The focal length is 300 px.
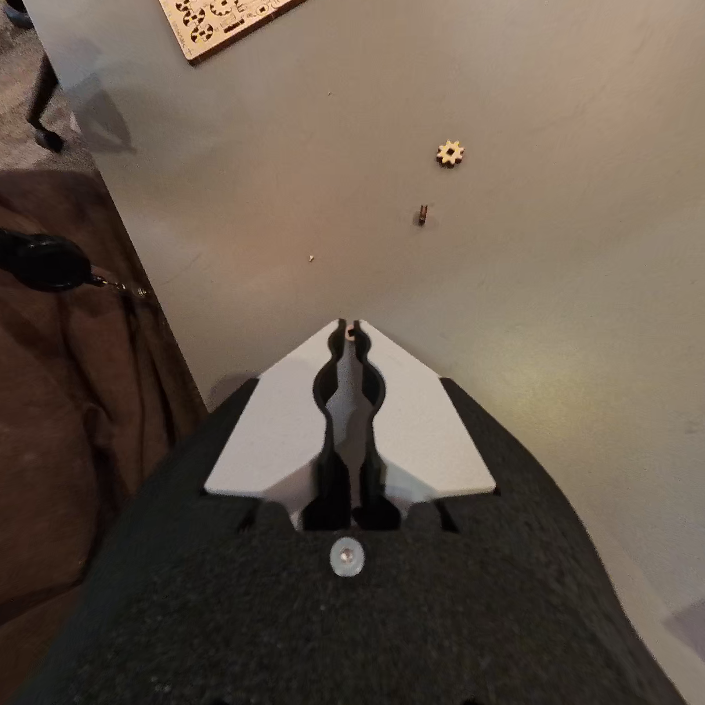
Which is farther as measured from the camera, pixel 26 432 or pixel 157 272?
pixel 157 272

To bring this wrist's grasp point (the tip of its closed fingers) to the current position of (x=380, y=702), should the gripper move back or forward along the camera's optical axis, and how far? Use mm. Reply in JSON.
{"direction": "back", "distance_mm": 116}

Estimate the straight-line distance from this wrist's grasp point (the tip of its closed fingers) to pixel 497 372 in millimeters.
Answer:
80

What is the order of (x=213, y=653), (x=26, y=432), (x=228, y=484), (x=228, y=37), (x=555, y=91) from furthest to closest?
(x=228, y=37) → (x=555, y=91) → (x=26, y=432) → (x=228, y=484) → (x=213, y=653)

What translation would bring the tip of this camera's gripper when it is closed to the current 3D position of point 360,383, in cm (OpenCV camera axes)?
(0.5, 3.2, 1.0)

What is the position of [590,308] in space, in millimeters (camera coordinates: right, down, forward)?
(122, -23, 151)

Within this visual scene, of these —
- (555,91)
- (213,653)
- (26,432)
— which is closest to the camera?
(213,653)

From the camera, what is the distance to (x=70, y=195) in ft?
0.768

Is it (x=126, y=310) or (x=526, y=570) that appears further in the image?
(x=126, y=310)

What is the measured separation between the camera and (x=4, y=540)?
0.395 feet

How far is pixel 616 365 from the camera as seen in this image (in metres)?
0.146

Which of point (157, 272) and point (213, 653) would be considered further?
point (157, 272)

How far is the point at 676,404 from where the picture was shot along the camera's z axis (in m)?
0.140

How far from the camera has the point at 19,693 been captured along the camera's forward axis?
4.0cm

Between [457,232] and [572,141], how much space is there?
81 mm

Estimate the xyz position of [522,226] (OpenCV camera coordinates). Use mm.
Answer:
(93, -69, 162)

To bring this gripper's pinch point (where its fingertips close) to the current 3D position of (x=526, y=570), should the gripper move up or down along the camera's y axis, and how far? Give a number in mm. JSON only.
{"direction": "down", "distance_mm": 50}

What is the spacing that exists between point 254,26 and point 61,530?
1.057ft

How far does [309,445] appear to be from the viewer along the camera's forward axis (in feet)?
0.241

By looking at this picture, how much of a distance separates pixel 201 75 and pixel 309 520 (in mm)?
299

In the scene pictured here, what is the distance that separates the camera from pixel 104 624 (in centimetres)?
4.5

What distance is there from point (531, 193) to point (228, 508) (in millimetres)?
202

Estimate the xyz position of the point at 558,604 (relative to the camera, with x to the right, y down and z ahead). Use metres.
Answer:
(0.031, 0.038, 0.044)

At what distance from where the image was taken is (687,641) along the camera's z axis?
12.7 centimetres

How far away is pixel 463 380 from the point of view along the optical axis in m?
0.155

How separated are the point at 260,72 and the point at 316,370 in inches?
8.94
